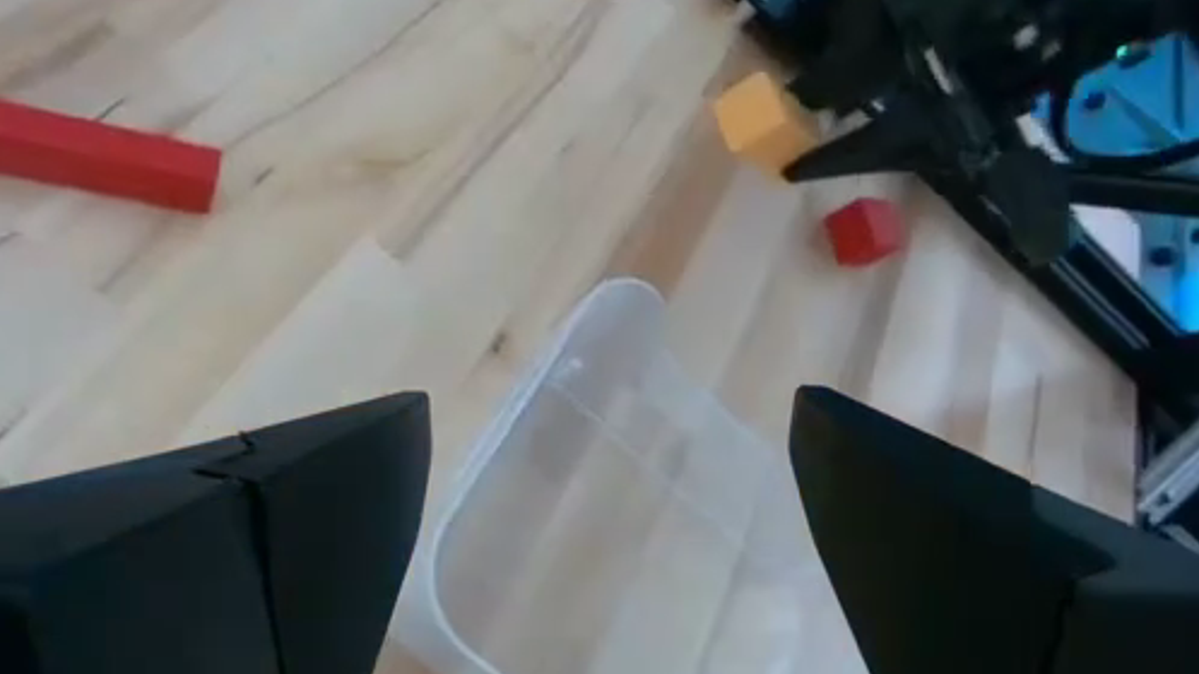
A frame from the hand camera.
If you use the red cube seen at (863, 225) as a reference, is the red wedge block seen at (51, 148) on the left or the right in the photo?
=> Left
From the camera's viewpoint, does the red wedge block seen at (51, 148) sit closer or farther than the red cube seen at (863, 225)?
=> Closer
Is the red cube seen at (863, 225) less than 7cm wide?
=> Yes
